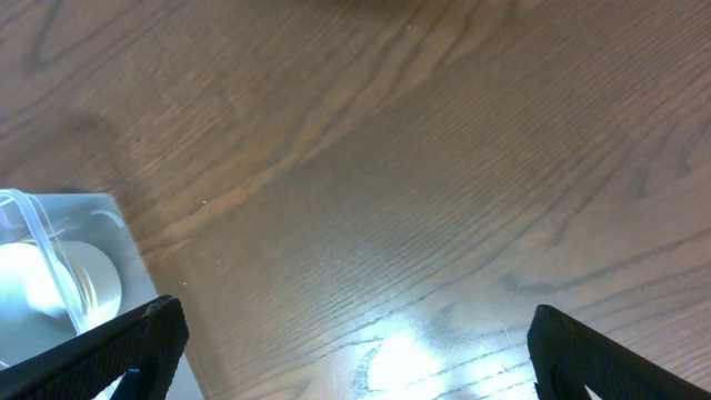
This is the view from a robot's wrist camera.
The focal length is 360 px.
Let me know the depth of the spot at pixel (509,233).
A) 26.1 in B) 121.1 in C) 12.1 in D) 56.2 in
C
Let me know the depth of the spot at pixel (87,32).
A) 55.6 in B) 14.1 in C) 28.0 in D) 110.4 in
B
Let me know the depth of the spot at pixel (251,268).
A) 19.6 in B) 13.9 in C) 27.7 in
B
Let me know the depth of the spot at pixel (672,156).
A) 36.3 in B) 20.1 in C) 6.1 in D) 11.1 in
D
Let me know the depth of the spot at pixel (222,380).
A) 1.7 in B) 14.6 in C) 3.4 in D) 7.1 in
B
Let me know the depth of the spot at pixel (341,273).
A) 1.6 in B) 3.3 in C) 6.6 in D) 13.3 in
D
